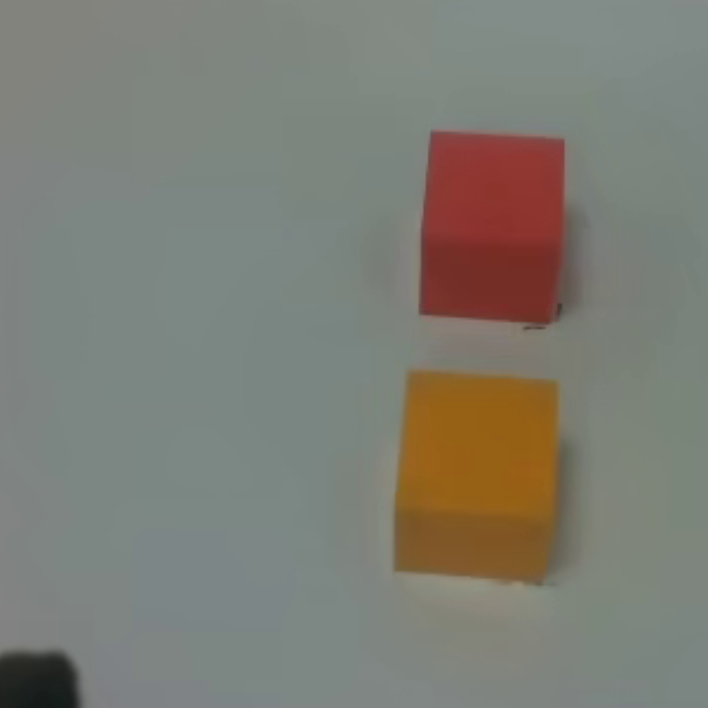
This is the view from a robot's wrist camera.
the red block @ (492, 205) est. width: 4 cm
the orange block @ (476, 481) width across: 4 cm
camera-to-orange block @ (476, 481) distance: 36 cm
